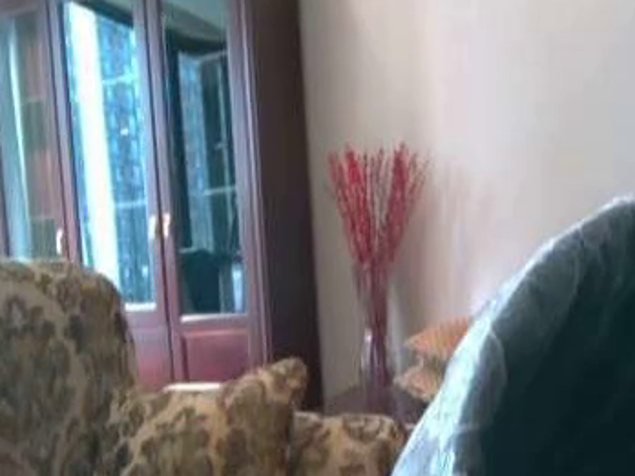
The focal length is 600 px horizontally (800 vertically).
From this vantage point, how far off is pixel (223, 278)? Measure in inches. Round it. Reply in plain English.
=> In camera coordinates, pixel (223, 278) has a depth of 98 in.
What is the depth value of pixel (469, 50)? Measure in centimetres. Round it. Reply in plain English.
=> Relative to the camera, pixel (469, 50) sits at a depth of 241 cm.
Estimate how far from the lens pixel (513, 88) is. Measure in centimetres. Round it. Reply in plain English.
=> Seen from the camera, pixel (513, 88) lies at a depth of 232 cm.
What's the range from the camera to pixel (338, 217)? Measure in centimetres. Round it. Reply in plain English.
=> Pixel (338, 217) is at a depth of 269 cm.
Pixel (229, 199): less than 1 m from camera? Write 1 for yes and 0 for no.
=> 0
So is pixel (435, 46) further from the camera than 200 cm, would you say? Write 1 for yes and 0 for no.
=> 1
